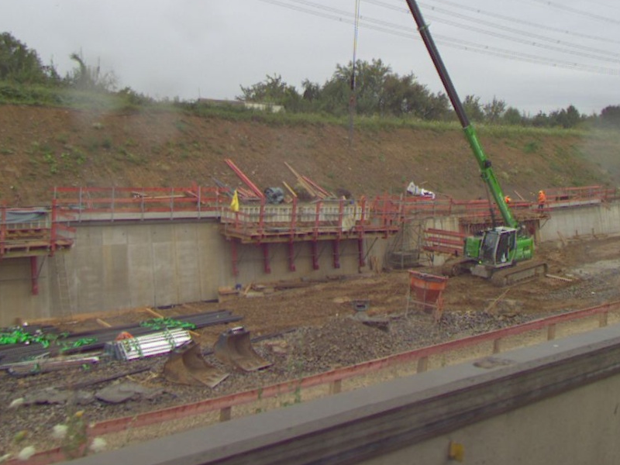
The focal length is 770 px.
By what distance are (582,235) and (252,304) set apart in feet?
123

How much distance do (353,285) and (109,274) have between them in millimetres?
11440

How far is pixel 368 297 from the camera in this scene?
3387cm

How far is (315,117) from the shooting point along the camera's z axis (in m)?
58.1

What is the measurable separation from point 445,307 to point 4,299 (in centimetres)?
1859

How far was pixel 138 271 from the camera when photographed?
35.8 metres

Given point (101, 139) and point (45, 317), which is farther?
point (101, 139)

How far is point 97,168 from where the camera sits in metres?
40.1

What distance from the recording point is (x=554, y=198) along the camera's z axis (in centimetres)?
6510

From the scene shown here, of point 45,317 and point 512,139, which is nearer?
point 45,317

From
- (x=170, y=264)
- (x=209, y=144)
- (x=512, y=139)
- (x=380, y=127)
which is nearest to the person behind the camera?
(x=170, y=264)

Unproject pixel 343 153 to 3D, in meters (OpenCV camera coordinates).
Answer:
(2.41, -5.37, 54.38)

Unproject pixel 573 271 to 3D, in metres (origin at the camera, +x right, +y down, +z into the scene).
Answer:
(14.59, 2.02, 43.80)

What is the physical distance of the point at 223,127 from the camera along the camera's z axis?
50474 mm

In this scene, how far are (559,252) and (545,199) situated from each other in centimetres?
942

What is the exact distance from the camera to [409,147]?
6026 centimetres

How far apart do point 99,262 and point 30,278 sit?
328cm

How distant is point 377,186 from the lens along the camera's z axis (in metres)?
52.4

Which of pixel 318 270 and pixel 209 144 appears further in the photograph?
pixel 209 144

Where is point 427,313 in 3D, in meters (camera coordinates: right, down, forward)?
(4.51, 2.97, 30.28)

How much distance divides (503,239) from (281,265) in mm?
11530

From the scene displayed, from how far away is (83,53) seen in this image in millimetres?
54346

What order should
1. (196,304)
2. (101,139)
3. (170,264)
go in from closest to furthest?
1. (196,304)
2. (170,264)
3. (101,139)
